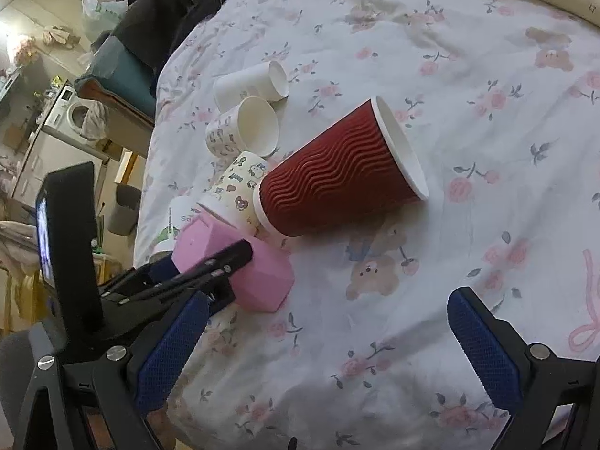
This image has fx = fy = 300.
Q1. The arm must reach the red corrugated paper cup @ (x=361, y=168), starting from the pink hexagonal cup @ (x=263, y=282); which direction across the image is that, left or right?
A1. Right.

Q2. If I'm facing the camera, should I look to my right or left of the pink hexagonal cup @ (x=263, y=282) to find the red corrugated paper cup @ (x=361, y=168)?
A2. Left.

